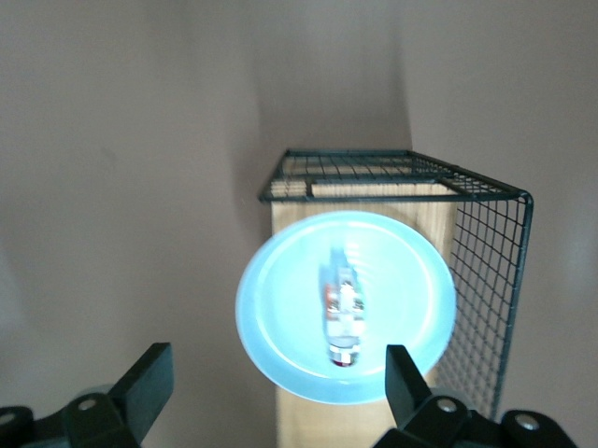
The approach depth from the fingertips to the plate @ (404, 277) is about 15.0 centimeters.
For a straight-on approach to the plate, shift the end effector 9.8 centimeters to the right and 0.6 centimeters up.
